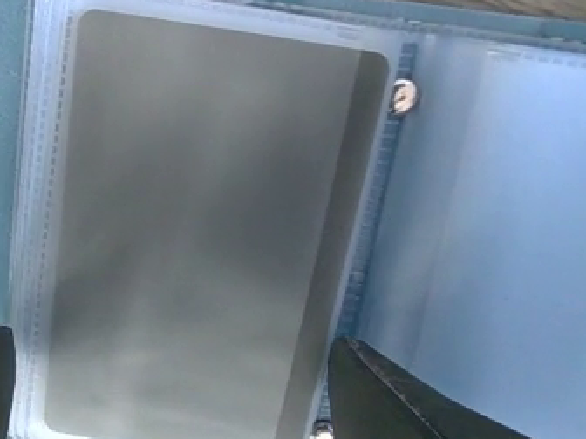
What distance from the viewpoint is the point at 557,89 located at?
0.138 meters

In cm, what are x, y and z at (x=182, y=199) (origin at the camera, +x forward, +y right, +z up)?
(14.1, -2.1, 0.4)

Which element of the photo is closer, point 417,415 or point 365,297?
point 417,415

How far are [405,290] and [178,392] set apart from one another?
50 millimetres

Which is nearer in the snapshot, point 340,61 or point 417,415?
point 417,415

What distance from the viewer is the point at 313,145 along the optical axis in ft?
0.456

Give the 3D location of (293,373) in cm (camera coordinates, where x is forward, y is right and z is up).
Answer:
(15.3, 0.0, -3.1)

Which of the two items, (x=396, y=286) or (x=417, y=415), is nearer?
(x=417, y=415)

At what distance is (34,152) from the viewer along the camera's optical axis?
13.9 centimetres

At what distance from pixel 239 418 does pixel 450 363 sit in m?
0.044

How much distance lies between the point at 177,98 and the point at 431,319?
64 millimetres

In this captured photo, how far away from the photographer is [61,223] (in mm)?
142

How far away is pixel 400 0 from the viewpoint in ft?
0.467

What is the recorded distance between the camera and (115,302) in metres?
0.147

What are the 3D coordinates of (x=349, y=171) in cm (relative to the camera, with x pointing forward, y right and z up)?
(14.1, 1.0, 0.9)

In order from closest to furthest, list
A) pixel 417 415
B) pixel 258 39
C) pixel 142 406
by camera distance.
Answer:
pixel 417 415
pixel 258 39
pixel 142 406

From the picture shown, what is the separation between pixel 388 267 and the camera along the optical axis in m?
0.148

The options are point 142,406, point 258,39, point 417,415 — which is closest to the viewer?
point 417,415

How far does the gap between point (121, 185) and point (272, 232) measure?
0.030 meters

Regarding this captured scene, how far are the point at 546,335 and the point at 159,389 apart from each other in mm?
76

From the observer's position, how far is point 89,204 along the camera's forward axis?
0.141 metres

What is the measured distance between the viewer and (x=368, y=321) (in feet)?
0.497

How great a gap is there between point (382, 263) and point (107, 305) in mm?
54
